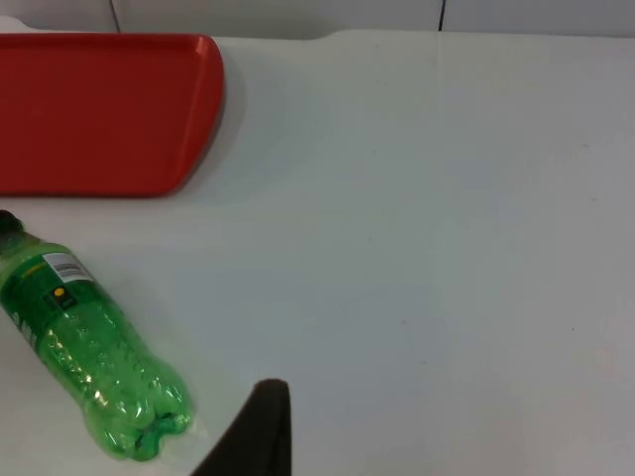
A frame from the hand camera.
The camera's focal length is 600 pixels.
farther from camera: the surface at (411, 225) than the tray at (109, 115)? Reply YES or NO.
NO
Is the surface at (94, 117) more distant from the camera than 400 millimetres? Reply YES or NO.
YES
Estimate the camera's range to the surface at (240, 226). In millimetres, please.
I'd estimate 524 millimetres.
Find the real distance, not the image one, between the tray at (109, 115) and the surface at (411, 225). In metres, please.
The distance is about 0.330 metres.
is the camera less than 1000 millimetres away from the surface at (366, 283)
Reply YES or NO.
YES
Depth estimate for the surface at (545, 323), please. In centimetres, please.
45.6 centimetres, roughly.
